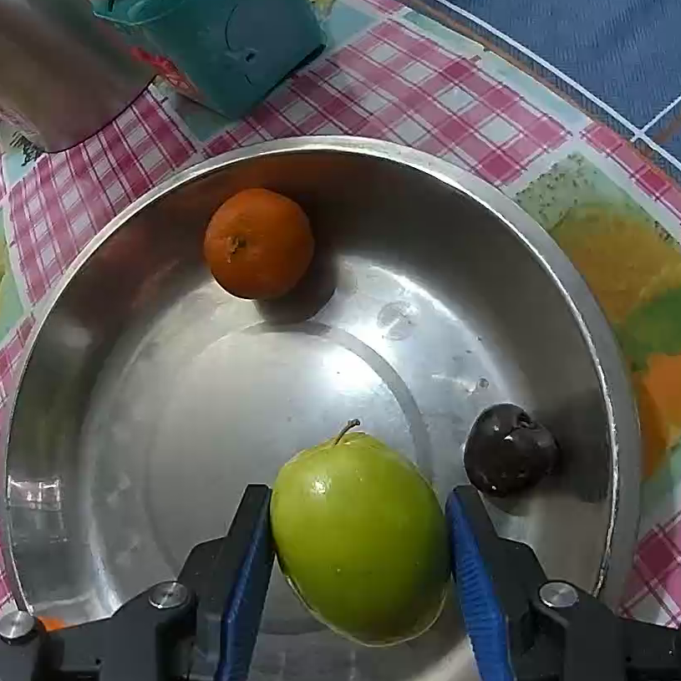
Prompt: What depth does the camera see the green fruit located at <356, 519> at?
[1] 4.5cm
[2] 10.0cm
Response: [2]

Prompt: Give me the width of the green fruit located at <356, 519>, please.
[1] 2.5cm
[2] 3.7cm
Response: [2]

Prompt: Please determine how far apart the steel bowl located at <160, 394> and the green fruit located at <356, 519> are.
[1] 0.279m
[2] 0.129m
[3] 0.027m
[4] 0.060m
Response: [2]

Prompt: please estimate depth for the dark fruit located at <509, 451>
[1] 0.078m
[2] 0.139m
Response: [2]

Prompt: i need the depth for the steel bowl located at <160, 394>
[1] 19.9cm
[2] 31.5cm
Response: [1]

